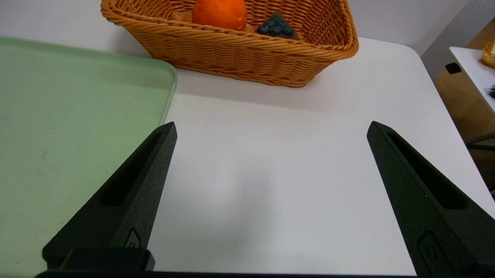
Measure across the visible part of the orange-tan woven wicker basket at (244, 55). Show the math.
Real size ~ 26.3 cm
Edges: (140, 43), (358, 43)
Apparent size = 358 - 140 = 218 px
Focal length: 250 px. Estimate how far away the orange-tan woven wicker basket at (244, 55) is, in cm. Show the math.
Depth = focal length * real size / apparent size = 250 * 26.3 / 218 = 30.2 cm
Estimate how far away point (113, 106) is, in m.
0.301
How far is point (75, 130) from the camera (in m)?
0.275
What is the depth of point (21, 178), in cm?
23.6
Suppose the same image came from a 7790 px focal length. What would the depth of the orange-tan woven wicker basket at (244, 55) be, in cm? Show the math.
Depth = focal length * real size / apparent size = 7790 * 26.3 / 218 = 939.8 cm
